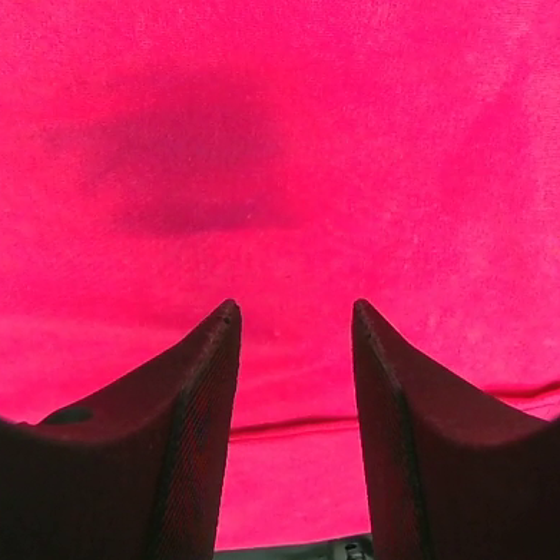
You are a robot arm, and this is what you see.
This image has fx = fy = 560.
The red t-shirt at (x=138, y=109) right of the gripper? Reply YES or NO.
NO
